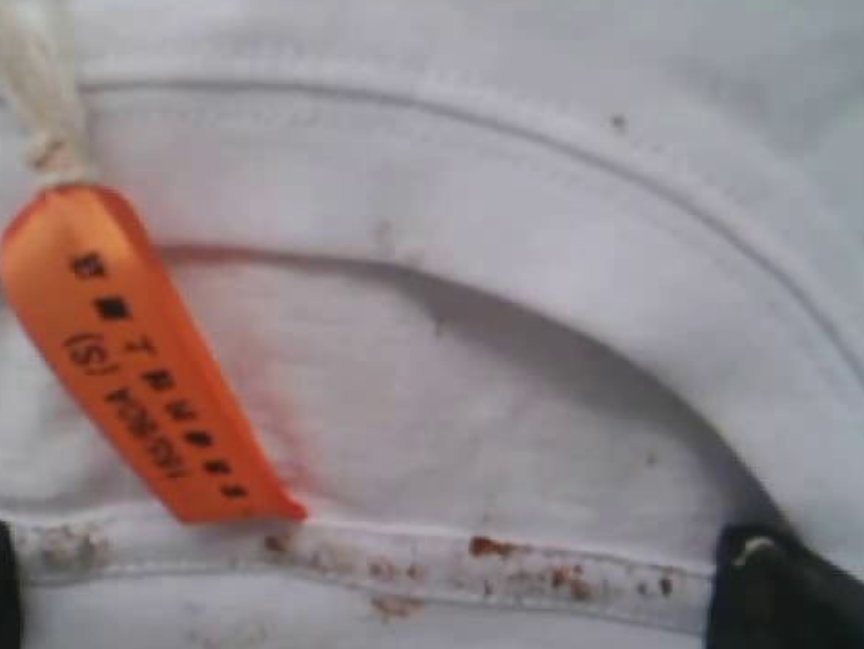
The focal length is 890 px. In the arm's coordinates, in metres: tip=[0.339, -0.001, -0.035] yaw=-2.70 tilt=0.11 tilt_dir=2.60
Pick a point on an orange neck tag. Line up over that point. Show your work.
Orange neck tag: pixel (139, 363)
Where the gripper would land: (375, 589)
Offset right in the image ≈ -0.025 m
Offset up in the image ≈ 0.042 m
Image right, in the arm's axes = (cos(yaw), sin(yaw)) = (cos(-2.70), sin(-2.70)) = (-0.904, -0.427)
Image up, in the arm's axes = (-sin(yaw), cos(yaw)) = (0.427, -0.904)
Move = offset right * image right + offset up * image up = -0.025 * (-0.904, -0.427) + 0.042 * (0.427, -0.904) = (0.041, -0.027) m
New position = tip + move = (0.339, -0.001) + (0.041, -0.027) = (0.380, -0.028) m
Distance to move = sqrt(0.041^2 + (-0.027)^2) = 0.049 m
Lined up already (within 0.02 m)? 0.049 >= 0.02, so no
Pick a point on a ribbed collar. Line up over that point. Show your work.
Ribbed collar: pixel (513, 192)
Where the gripper would land: (375, 589)
Offset right in the image ≈ 0.012 m
Offset up in the image ≈ 0.058 m
Image right, in the arm's axes = (cos(yaw), sin(yaw)) = (cos(-2.70), sin(-2.70)) = (-0.904, -0.427)
Image up, in the arm's axes = (-sin(yaw), cos(yaw)) = (0.427, -0.904)
Move = offset right * image right + offset up * image up = 0.012 * (-0.904, -0.427) + 0.058 * (0.427, -0.904) = (0.014, -0.058) m
New position = tip + move = (0.339, -0.001) + (0.014, -0.058) = (0.353, -0.059) m
Distance to move = sqrt(0.014^2 + (-0.058)^2) = 0.060 m
Lined up already (within 0.02 m)? 0.060 >= 0.02, so no
